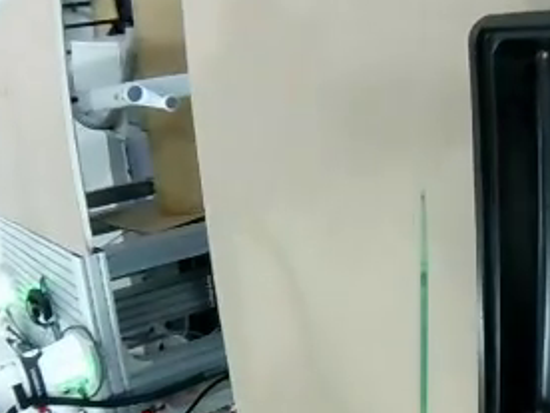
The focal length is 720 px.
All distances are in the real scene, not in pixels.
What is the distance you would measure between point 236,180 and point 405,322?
0.589 feet

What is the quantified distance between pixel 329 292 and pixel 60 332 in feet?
4.682

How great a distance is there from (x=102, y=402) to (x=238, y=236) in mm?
1060

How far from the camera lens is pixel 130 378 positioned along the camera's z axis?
1514 millimetres

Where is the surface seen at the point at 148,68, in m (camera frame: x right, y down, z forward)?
(-0.327, -0.350, 1.783)

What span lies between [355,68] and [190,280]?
6.229 feet

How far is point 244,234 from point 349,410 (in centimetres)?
14.7

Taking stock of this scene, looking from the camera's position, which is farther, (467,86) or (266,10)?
(266,10)

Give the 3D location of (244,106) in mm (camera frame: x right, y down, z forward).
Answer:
(-22, -66, 475)

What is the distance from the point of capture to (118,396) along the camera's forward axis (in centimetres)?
147.1

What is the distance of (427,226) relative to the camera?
0.346 metres

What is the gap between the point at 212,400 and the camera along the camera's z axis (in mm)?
1978

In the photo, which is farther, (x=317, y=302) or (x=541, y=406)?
(x=317, y=302)

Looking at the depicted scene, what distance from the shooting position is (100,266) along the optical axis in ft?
4.791

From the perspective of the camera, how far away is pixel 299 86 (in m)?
0.419

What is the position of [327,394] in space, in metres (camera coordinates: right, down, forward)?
(0.033, 0.122, 0.453)

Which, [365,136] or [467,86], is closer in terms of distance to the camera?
[467,86]

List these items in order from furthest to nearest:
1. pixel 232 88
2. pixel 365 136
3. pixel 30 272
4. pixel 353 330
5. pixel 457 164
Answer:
pixel 30 272
pixel 232 88
pixel 353 330
pixel 365 136
pixel 457 164

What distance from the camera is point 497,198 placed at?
0.273 metres

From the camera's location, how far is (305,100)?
0.416 m

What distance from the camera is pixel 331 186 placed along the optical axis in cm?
40.8

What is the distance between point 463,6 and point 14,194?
69.95 inches

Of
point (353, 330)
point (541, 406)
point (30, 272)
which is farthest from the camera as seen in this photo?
point (30, 272)
